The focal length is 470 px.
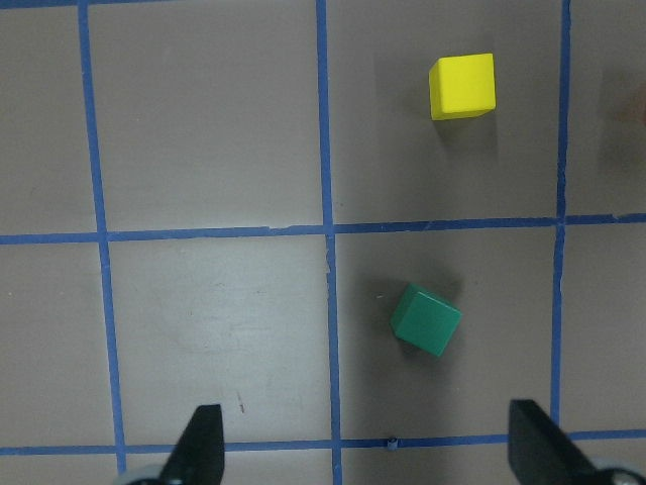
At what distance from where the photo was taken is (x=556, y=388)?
508 mm

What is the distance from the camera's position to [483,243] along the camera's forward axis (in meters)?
0.490

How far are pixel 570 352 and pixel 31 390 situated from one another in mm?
589

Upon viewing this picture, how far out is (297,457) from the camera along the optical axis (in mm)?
520

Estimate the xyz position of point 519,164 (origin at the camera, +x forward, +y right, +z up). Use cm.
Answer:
(48.1, 19.9, 8.2)

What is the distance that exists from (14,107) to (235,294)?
29.6cm

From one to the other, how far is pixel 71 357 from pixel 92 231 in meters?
0.140

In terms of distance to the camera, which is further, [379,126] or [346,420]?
[346,420]

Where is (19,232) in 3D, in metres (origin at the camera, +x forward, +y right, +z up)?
(0.492, -0.323, 0.012)

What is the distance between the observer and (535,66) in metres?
0.470

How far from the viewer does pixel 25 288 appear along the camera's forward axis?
50.0 centimetres

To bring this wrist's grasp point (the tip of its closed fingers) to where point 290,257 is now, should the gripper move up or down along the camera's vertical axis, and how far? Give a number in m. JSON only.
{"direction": "up", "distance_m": 0.044}

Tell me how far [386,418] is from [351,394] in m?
0.047

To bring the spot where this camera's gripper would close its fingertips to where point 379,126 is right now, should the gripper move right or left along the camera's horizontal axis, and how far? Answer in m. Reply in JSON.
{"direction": "right", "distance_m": 0.042}

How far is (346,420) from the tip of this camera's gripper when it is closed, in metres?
0.379

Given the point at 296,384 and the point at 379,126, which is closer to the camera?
the point at 379,126

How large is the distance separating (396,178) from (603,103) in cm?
22.2

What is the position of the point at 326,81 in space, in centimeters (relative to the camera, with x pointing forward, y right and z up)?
(47.3, 0.1, 16.5)

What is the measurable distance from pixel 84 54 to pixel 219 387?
37.3cm

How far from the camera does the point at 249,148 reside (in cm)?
48.1

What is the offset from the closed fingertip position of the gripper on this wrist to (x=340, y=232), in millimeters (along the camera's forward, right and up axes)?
(330, 3, 70)

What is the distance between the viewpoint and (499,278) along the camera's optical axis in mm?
495

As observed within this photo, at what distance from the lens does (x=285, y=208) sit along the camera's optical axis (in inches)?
19.21

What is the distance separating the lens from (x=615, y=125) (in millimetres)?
476
